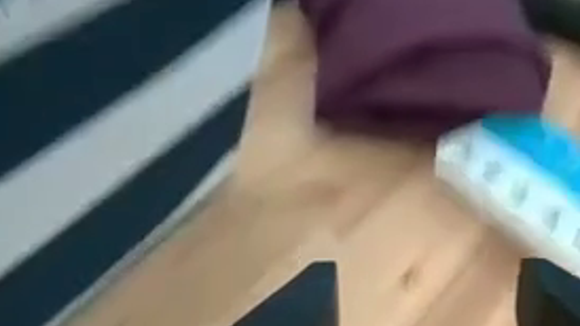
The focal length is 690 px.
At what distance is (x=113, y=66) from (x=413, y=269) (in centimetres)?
23.2

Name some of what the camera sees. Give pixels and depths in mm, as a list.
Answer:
- maroon cloth (411, 17): 515 mm

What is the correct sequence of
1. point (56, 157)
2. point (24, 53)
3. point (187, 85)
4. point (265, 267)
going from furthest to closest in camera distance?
point (265, 267)
point (187, 85)
point (56, 157)
point (24, 53)

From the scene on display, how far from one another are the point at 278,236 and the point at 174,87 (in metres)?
0.142

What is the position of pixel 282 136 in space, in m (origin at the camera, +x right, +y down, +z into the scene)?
(-0.004, -0.021, 0.542)

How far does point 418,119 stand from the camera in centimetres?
51.5

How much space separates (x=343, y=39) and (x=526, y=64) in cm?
14.4

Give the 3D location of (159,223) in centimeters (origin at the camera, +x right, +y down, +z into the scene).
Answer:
(-8.2, 3.9, 45.4)

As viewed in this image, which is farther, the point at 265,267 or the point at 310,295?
the point at 265,267

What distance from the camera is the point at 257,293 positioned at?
1.414ft

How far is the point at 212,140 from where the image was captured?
453mm

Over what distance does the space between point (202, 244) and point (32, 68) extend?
0.219 m

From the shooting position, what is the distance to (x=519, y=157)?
1.532 ft

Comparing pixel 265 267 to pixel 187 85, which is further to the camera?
pixel 265 267

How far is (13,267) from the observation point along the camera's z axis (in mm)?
340

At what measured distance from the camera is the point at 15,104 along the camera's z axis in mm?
270

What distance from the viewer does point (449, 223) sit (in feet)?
1.531

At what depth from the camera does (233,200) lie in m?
0.491
